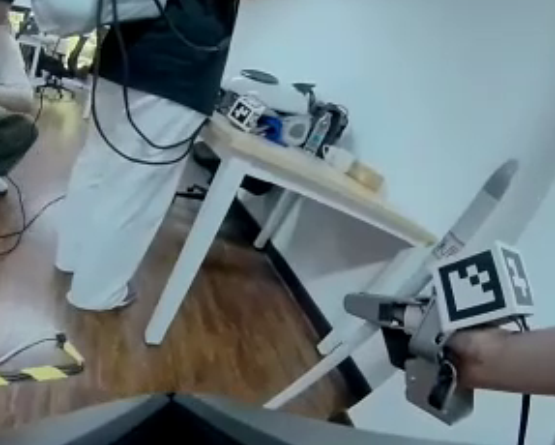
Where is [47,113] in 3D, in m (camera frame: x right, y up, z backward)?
(-2.423, 1.334, -2.485)

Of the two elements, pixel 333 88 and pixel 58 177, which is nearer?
pixel 58 177

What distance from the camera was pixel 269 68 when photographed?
260.6cm

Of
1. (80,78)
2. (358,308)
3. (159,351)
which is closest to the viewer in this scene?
(358,308)

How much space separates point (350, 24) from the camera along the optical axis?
1.902 m

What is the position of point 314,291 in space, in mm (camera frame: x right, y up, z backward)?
(217, -383, -1699)

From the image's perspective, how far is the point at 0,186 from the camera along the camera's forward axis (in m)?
1.051

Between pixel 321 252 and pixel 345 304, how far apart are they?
138.0 cm

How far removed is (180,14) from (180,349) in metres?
1.032

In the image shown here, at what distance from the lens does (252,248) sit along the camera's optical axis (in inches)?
81.48

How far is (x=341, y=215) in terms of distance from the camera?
170.2 cm

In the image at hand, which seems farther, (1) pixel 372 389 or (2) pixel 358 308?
(1) pixel 372 389

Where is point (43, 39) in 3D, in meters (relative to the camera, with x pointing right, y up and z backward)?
(-2.908, 2.698, -2.822)

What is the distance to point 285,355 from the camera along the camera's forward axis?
128.8cm

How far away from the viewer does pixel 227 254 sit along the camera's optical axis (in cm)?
180.5

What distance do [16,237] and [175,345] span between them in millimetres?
838

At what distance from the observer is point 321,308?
162.3 centimetres

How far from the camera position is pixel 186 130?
28.16 inches

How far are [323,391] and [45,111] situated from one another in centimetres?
367.9

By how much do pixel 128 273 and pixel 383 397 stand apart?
3.299ft

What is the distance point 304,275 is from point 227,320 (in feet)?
2.156

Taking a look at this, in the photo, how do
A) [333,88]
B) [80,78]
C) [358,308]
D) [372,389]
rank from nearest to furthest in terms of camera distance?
1. [358,308]
2. [372,389]
3. [333,88]
4. [80,78]

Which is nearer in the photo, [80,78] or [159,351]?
[159,351]
